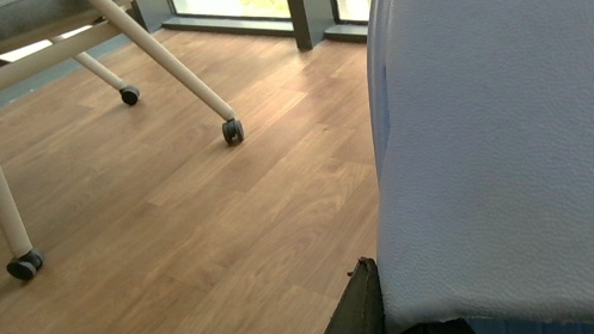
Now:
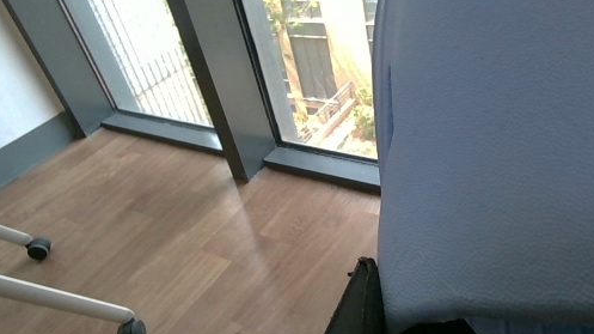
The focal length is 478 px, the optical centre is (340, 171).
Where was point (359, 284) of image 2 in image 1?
on the gripper
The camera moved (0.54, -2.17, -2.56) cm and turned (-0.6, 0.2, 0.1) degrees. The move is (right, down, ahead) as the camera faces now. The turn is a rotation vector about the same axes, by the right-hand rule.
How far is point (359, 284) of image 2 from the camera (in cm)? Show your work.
In image 1: it moves with the camera, so can't triangulate
Estimated depth ≈ 7.9 cm
